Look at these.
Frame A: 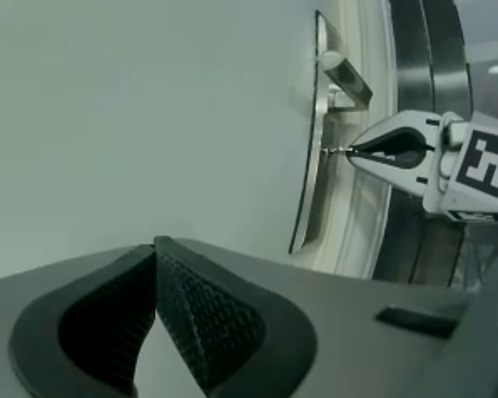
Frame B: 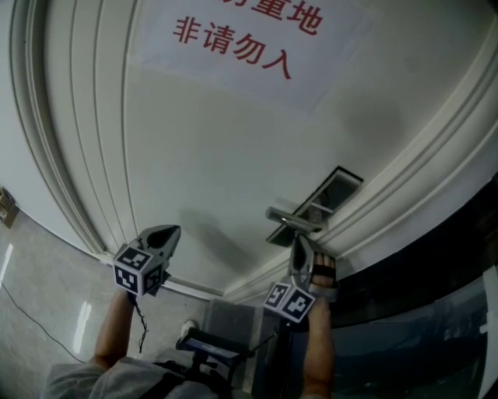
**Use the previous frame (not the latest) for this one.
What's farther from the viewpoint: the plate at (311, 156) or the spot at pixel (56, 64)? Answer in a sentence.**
The plate at (311, 156) is farther.

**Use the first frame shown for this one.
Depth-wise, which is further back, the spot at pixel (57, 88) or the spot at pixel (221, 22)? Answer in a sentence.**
The spot at pixel (221, 22) is further.

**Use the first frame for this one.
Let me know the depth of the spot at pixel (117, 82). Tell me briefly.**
About 13.7 centimeters from the camera.

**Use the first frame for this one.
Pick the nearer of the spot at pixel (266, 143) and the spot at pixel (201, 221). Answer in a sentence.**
The spot at pixel (201, 221) sits closer.

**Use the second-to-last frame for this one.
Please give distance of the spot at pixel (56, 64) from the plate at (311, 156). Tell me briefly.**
roughly 30.6 centimeters

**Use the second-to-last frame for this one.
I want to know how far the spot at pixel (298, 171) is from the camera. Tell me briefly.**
About 32.7 centimeters.

